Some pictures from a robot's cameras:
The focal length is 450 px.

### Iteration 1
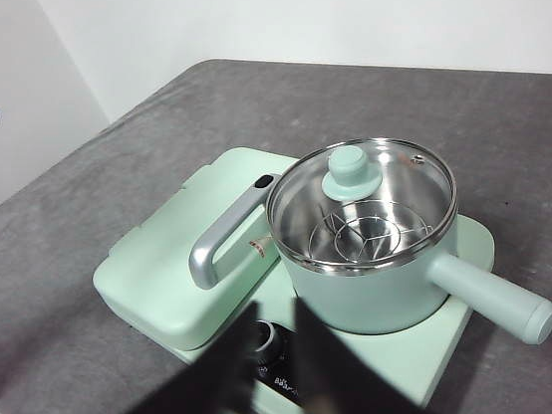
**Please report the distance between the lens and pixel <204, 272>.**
Approx. 416 millimeters

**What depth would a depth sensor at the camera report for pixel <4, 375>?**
Approx. 531 millimeters


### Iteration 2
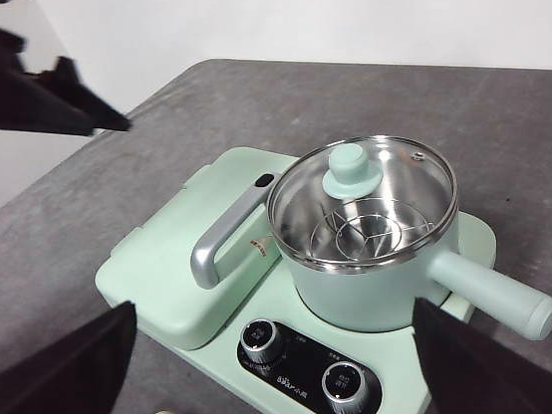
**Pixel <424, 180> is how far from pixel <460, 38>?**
Approx. 465 millimeters

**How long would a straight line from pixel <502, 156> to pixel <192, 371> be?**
Approx. 448 millimeters

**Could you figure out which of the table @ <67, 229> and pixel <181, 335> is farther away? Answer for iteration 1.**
The table @ <67, 229>


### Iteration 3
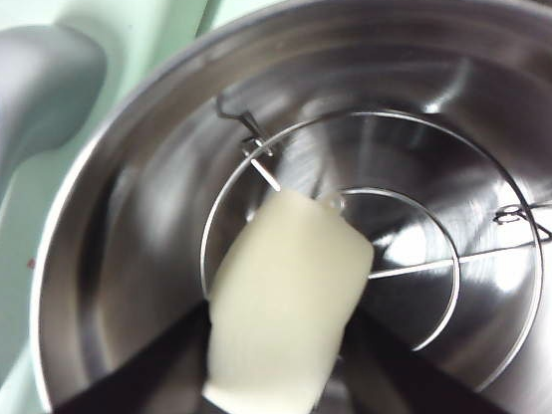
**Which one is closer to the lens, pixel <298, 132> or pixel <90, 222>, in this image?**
Pixel <90, 222>

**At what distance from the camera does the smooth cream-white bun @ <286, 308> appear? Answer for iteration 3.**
Approx. 103 millimeters

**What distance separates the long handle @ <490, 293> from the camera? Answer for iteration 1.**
Approx. 307 millimeters


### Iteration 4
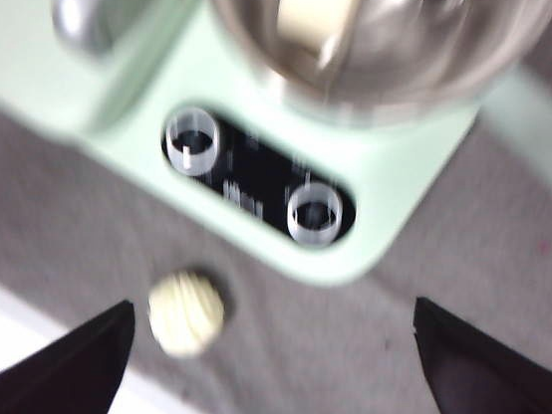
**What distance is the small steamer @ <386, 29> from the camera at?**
Approx. 236 millimeters

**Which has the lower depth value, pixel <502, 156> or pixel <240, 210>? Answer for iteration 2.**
Pixel <240, 210>

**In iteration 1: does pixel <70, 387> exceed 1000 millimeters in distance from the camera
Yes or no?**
No

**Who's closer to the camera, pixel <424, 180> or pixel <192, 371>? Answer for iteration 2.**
Pixel <424, 180>

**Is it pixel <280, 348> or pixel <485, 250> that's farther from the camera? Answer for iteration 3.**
Pixel <485, 250>

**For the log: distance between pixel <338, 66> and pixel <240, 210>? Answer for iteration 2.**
Approx. 542 millimeters

